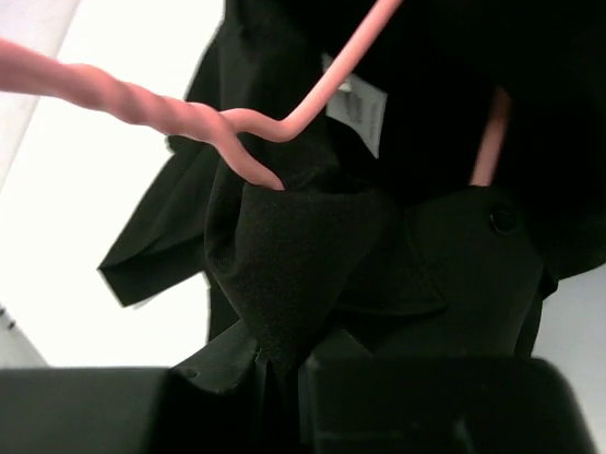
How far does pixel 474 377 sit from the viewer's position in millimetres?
33

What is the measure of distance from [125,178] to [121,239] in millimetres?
73

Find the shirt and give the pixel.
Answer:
[285,250]

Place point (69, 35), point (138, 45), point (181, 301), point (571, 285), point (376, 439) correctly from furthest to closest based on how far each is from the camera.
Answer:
point (69, 35)
point (138, 45)
point (181, 301)
point (571, 285)
point (376, 439)

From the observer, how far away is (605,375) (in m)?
0.265

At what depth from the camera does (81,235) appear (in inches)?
19.77

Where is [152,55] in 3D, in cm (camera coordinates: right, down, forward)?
(-16.4, -18.6, 47.1)

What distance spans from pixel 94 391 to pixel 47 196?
1.933ft

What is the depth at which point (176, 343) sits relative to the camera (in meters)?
0.427

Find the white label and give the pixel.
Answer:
(353,103)

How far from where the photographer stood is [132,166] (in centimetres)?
47.1

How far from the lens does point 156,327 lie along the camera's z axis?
43.9 centimetres

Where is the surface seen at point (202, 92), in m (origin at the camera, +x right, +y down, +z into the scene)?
(-0.097, -0.129, 0.417)

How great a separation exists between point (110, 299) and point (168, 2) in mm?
330

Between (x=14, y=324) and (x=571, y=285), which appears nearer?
(x=571, y=285)

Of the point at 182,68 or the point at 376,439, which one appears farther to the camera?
the point at 182,68

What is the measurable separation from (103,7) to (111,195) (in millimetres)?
229

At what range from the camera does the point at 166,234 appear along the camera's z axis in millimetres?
421

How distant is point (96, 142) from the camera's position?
50.1cm
